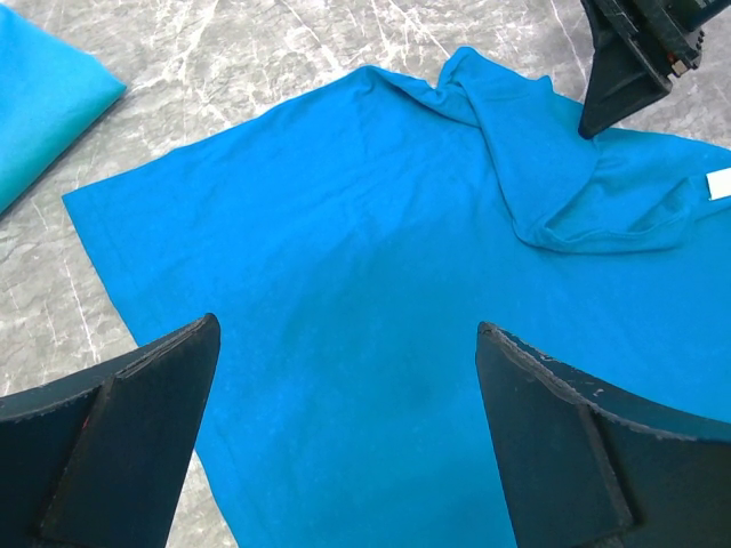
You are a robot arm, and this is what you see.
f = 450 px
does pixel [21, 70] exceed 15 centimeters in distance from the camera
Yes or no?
Yes

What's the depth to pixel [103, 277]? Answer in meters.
0.348 meters

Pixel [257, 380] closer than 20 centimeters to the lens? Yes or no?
No

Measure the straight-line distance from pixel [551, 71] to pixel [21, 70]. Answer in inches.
19.3 inches

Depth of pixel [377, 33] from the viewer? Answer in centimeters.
45.7 centimeters

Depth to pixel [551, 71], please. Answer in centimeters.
45.4 centimeters

